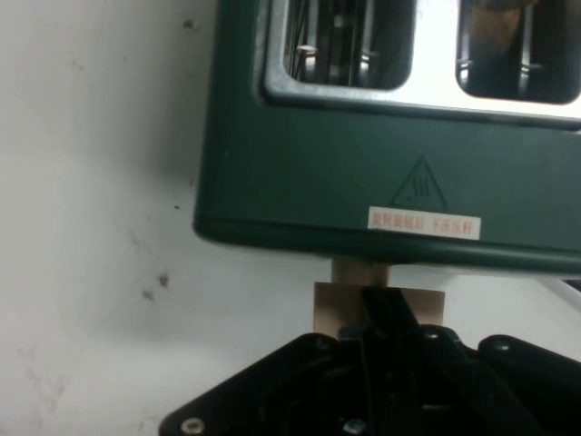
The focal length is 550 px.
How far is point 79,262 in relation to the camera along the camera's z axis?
31.8 cm

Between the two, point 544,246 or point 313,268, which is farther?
point 313,268

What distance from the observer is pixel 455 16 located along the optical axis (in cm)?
16.4

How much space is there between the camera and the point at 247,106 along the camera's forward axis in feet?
0.522

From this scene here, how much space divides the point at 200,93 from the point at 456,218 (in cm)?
21.2

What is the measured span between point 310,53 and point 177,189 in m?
0.169

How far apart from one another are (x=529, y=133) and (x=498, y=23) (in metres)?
0.039

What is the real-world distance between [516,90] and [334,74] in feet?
0.187

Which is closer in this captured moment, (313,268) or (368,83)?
(368,83)

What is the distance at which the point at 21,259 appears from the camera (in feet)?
1.041

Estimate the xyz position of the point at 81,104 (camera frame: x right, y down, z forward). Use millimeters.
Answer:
(-123, -67, 326)

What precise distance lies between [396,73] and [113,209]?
0.687ft

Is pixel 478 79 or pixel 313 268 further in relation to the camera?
pixel 313 268

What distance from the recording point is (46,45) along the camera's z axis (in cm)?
32.7

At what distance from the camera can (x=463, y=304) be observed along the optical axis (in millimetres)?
323

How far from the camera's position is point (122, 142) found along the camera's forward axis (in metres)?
0.325

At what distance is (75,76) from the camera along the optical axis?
0.327m

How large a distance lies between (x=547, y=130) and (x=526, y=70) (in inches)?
0.93

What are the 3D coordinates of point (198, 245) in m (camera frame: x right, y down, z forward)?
(-0.054, 0.017, 0.321)

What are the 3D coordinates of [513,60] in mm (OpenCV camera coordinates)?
(70, -50, 175)

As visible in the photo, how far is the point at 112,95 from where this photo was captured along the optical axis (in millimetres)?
326
